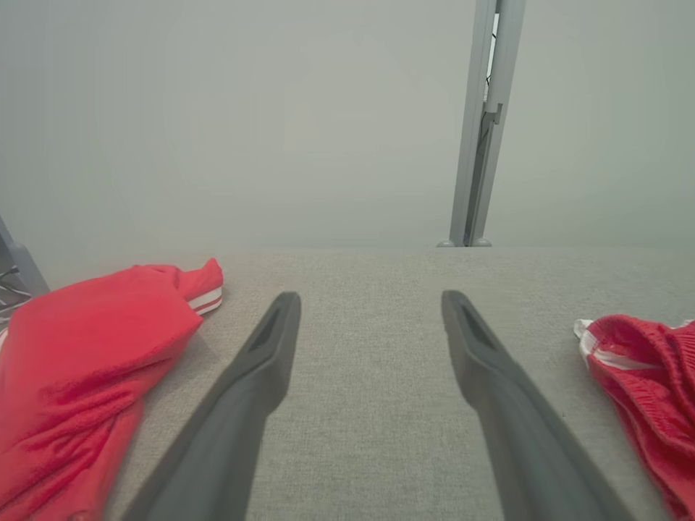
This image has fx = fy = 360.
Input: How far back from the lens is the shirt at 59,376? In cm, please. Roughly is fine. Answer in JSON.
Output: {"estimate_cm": 22}
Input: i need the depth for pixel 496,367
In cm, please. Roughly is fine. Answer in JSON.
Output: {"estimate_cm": 7}
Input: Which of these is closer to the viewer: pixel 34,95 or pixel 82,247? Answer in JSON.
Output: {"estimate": "pixel 34,95"}
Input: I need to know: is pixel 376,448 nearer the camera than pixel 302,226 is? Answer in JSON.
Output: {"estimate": true}
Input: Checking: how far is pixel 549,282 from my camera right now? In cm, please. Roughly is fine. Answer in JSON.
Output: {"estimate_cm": 35}
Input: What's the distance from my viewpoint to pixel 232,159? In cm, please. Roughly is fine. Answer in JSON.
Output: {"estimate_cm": 69}
